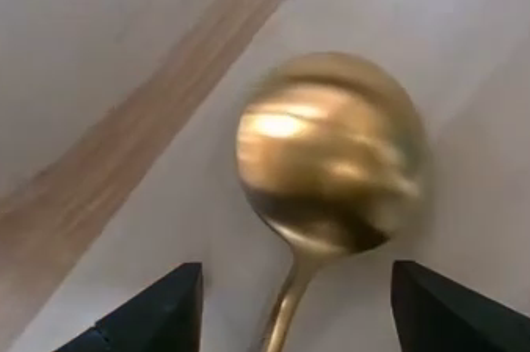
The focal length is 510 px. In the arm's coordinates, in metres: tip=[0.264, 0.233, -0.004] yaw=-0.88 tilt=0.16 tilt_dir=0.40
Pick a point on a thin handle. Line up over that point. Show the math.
Thin handle: pixel (303, 266)
Where the gripper would land: (301, 282)
Offset right in the picture: about 0.001 m
Offset up in the picture: about 0.004 m
Picture right, in the arm's axes = (cos(yaw), sin(yaw)) = (cos(-0.88), sin(-0.88)) = (0.637, -0.771)
Picture up, in the arm's axes = (-sin(yaw), cos(yaw)) = (0.771, 0.637)
Move = offset right * picture right + offset up * picture up = 0.001 * (0.637, -0.771) + 0.004 * (0.771, 0.637) = (0.004, 0.002) m
New position = tip + move = (0.264, 0.233) + (0.004, 0.002) = (0.268, 0.235) m
Length of the move = sqrt(0.004^2 + 0.002^2) = 0.004 m
Already lined up (within 0.02 m)? 0.004 < 0.02, so yes
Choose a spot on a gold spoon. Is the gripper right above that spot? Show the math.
Gold spoon: pixel (331, 140)
Where the gripper would land: (301, 282)
Offset right in the picture: about 0.005 m
Offset up in the picture: about 0.032 m
Picture right, in the arm's axes = (cos(yaw), sin(yaw)) = (cos(-0.88), sin(-0.88)) = (0.637, -0.771)
Picture up, in the arm's axes = (-sin(yaw), cos(yaw)) = (0.771, 0.637)
Move = offset right * picture right + offset up * picture up = 0.005 * (0.637, -0.771) + 0.032 * (0.771, 0.637) = (0.028, 0.017) m
New position = tip + move = (0.264, 0.233) + (0.028, 0.017) = (0.292, 0.250) m
Length of the move = sqrt(0.028^2 + 0.017^2) = 0.033 m
Lined up (within 0.02 m)? 0.033 >= 0.02, so no
